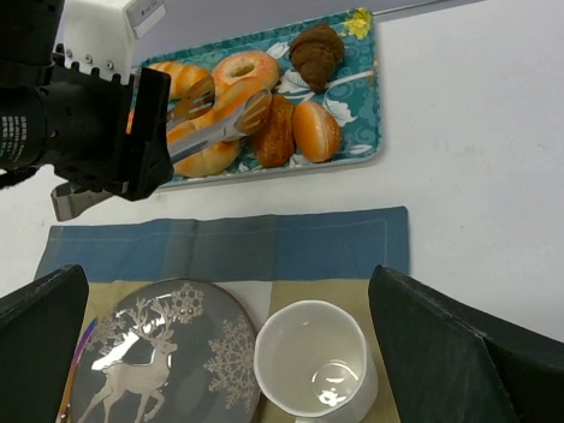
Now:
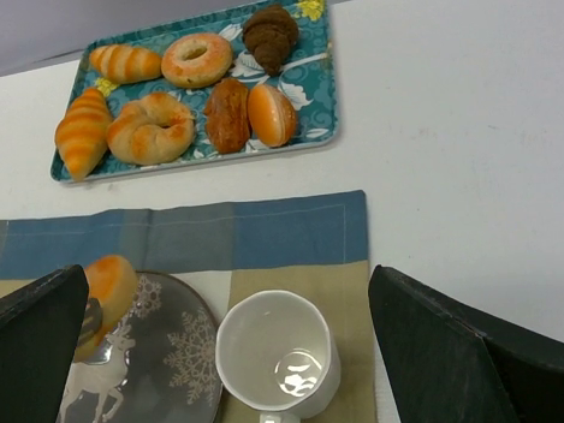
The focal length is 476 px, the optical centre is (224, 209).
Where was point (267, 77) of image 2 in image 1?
[312, 94]
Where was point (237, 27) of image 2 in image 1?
[284, 45]
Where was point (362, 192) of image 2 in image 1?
[404, 209]
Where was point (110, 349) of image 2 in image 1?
[153, 352]
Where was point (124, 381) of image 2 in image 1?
[165, 383]
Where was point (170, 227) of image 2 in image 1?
[214, 237]
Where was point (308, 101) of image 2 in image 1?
[352, 118]
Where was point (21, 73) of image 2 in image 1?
hidden
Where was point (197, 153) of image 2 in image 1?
[242, 166]
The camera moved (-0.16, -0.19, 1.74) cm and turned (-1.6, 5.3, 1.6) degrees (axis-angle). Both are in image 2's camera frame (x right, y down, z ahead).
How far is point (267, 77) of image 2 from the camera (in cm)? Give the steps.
Same point in image 1: (312, 94)
Lens distortion: small
With the camera's turn undone = (312, 94) rotated by (1.6, -5.3, -1.6) degrees = (264, 80)
Parallax in x = 264 - 267 = -3 px, too small to triangulate
Depth ≈ 60.3 cm
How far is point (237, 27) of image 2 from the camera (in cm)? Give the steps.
Same point in image 1: (284, 45)
Lens distortion: small
With the camera's turn undone = (284, 45) rotated by (1.6, -5.3, -1.6) degrees = (235, 30)
Parallax in y = 30 - 27 = 3 px, too small to triangulate
Depth ≈ 67.0 cm
